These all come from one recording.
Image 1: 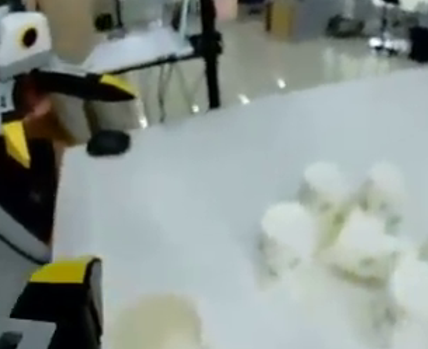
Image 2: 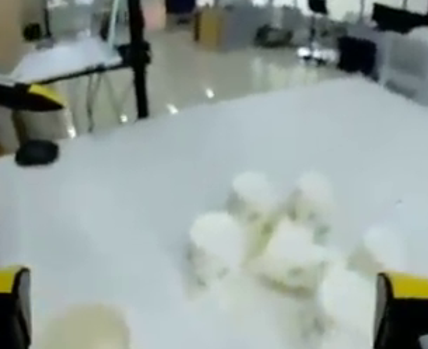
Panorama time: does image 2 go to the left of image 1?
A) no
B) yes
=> A
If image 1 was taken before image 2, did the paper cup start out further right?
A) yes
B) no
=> A
